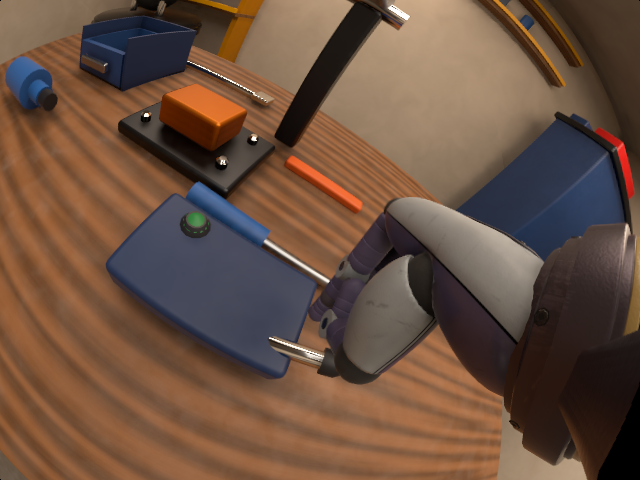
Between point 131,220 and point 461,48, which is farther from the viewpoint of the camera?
point 461,48

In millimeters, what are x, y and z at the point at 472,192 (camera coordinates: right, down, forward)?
(1774, -553, 2375)

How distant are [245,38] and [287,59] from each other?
0.57 meters

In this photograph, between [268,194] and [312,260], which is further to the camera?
[268,194]

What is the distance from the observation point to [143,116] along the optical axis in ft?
0.95

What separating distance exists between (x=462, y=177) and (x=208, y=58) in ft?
8.56

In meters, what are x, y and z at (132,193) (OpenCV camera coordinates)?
(-0.262, -0.065, 0.261)

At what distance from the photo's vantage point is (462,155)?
7.034 feet

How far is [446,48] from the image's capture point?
1.48 m

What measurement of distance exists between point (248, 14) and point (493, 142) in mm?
2802

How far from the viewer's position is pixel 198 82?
492mm

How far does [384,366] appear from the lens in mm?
87

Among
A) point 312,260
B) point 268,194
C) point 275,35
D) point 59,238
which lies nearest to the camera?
point 59,238

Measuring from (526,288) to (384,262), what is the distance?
12.0 cm

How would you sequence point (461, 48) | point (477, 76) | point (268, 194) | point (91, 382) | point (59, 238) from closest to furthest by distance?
point (91, 382) < point (59, 238) < point (268, 194) < point (461, 48) < point (477, 76)

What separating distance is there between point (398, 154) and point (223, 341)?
2590mm

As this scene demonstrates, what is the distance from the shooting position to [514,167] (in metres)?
1.59

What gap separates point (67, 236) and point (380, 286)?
348 mm

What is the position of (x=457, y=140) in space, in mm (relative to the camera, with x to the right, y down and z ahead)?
(1421, -1028, 2059)

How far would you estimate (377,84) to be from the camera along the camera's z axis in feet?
6.37

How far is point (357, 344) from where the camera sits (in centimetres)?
8.9

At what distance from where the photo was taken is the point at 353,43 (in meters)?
0.30

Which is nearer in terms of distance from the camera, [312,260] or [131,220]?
[131,220]
